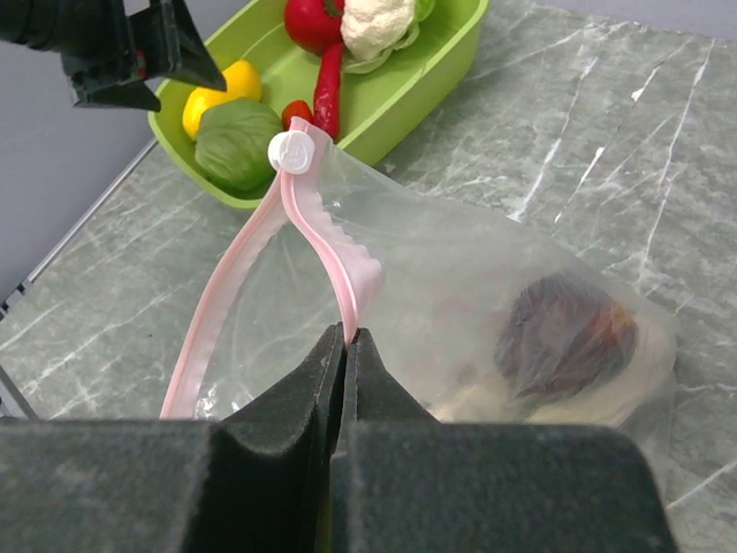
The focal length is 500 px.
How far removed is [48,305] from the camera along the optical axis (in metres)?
0.601

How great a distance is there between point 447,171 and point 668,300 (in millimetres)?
234

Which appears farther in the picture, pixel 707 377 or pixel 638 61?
pixel 638 61

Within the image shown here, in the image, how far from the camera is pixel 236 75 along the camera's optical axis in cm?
60.0

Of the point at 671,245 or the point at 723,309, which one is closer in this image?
the point at 723,309

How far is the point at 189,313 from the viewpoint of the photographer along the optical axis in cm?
53.0

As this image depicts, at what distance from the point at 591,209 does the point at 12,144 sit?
0.654 m

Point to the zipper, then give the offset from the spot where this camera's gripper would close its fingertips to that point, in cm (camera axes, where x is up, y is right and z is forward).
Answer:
(332, 240), offset (3.0, -0.6, 1.2)

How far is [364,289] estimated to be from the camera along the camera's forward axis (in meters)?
0.147

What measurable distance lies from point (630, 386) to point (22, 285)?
724mm

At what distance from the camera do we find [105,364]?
0.534 meters

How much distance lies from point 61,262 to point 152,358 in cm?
22.2

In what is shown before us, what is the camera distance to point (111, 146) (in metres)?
0.685

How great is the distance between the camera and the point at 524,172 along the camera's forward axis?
484 mm

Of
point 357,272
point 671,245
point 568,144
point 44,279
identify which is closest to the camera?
point 357,272

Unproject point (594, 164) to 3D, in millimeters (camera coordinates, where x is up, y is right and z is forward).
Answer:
(105, 212, 466)

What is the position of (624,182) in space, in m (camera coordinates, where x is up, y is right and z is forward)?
(0.085, 0.231, 0.449)

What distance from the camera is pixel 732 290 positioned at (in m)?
0.384
